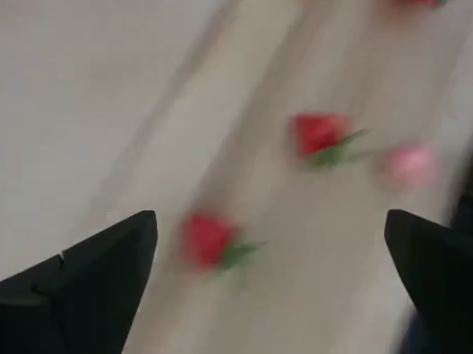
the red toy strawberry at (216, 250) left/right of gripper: left
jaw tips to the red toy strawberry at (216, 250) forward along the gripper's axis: 7.3 centimeters
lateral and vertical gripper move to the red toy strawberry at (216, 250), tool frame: left 2.6 centimeters and down 5.7 centimeters
